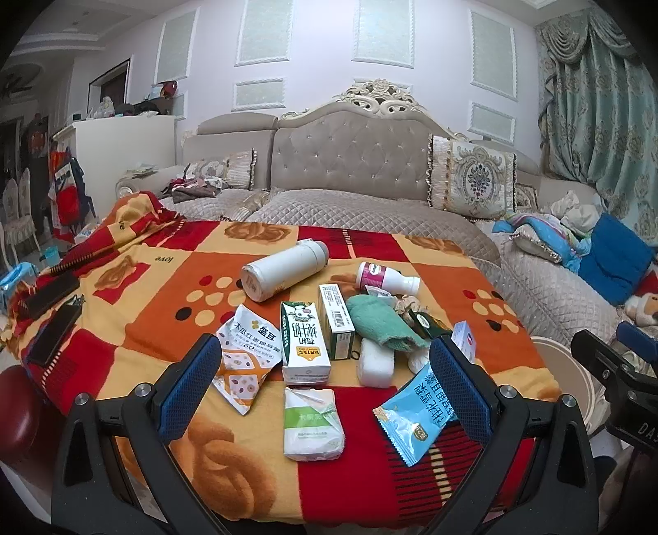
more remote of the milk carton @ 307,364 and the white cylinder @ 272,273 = the white cylinder
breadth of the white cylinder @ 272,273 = 6 cm
